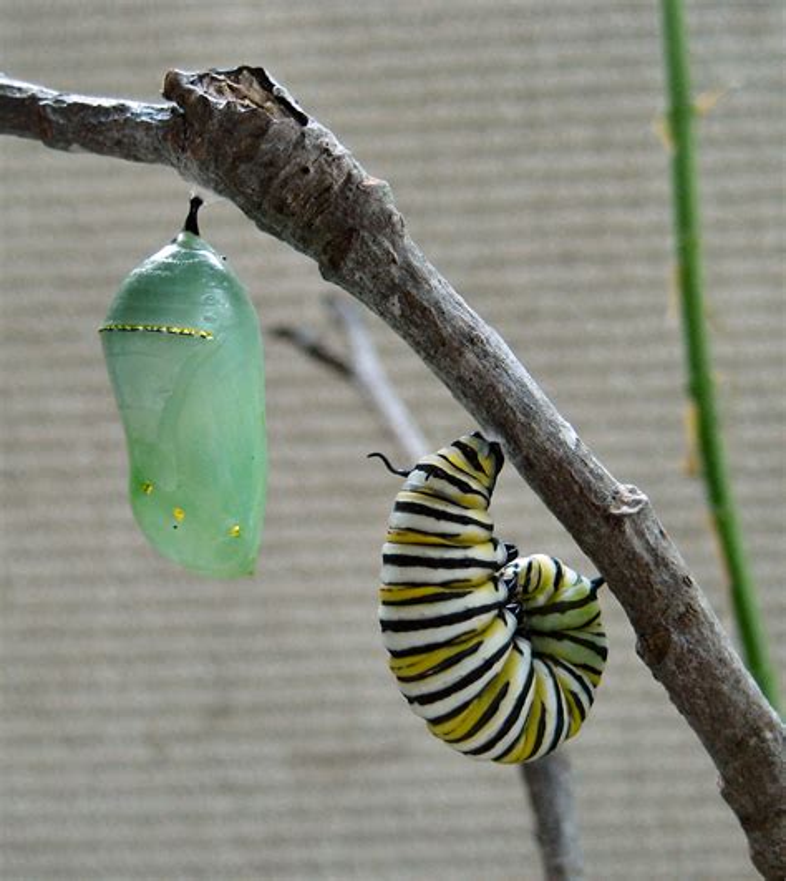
**Am I right that pixel (569,583) is closer to the camera than the knot on branch seen at (234,92), or not? Write 1 for yes and 0 for no.**
0

**what is distance between the knot on branch seen at (234,92) and pixel (465,516)
Give it in millimetres. Just the number.**
38

**How far is pixel (251,491) from where the picture was taken? Give it in millimetres. Just the number.**
148

**Checking: how far is pixel (465,516) from my camera right now? Give it in millimetres. Just the number.**
135

**Taking depth into account, what's the distance between pixel (251,491) and pixel (5,110)? Give it in millimetres. Just the number.**
39

